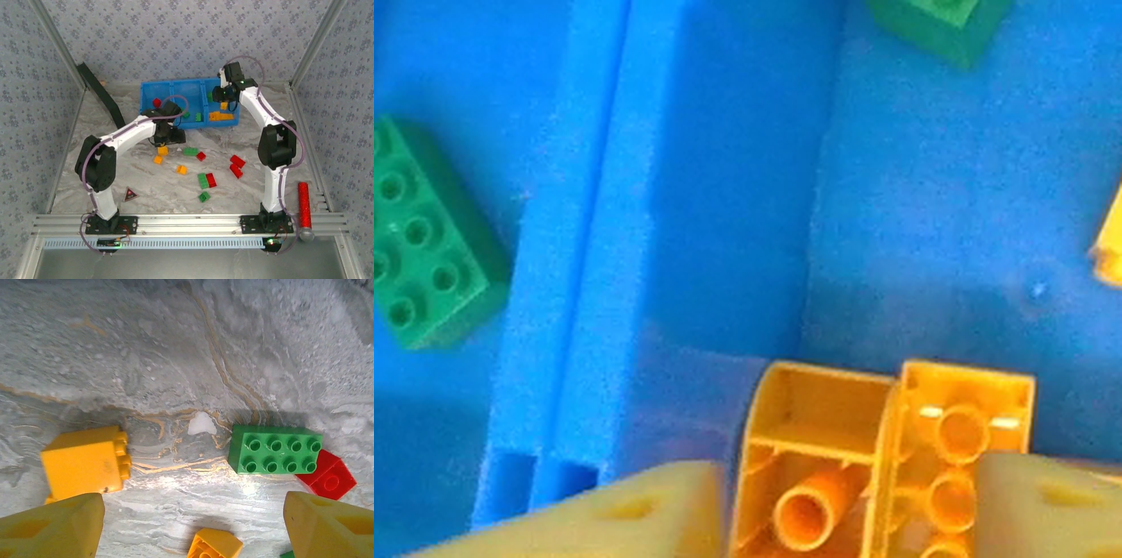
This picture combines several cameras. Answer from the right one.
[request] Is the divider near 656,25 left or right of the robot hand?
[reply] Left
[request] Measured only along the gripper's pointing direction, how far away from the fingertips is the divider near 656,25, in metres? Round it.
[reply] ~0.08 metres
